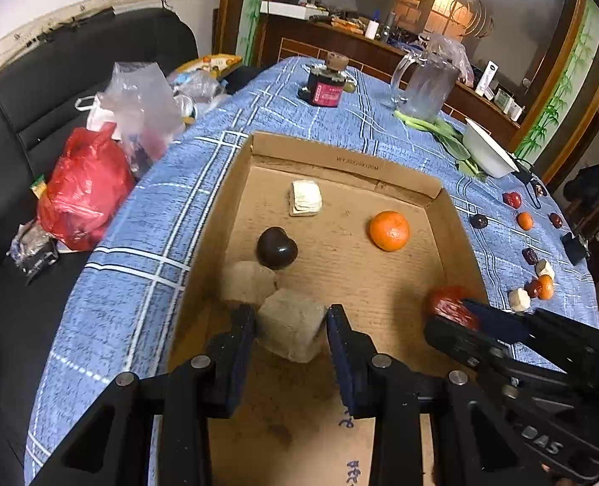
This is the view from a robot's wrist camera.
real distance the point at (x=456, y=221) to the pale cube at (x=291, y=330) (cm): 19.6
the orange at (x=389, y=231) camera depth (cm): 19.4
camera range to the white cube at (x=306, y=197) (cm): 19.0
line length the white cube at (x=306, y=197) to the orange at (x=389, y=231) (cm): 7.0
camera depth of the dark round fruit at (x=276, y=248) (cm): 16.3
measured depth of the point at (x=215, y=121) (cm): 25.7
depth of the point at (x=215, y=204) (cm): 15.3
